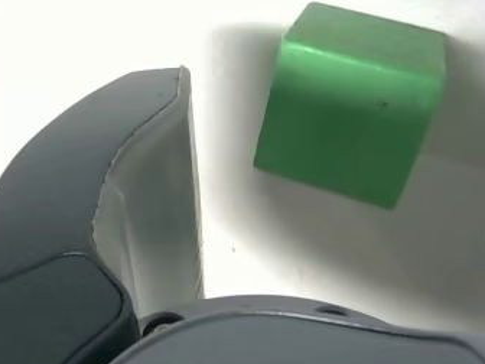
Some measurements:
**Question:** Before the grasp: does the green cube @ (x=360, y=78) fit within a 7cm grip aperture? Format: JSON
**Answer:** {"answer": true}

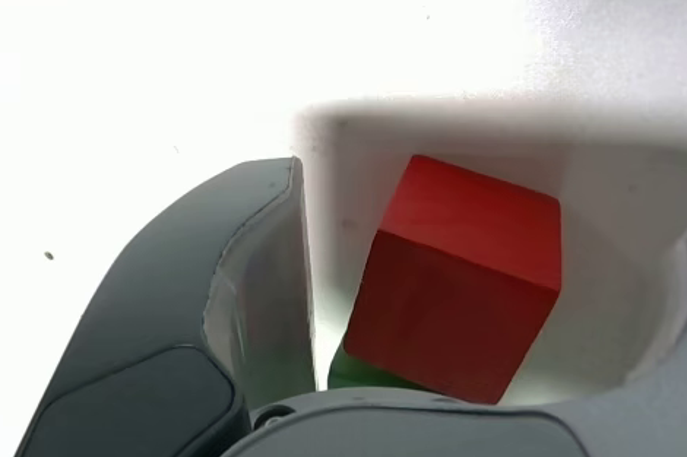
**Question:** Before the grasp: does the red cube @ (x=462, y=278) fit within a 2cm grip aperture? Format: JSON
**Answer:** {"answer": false}

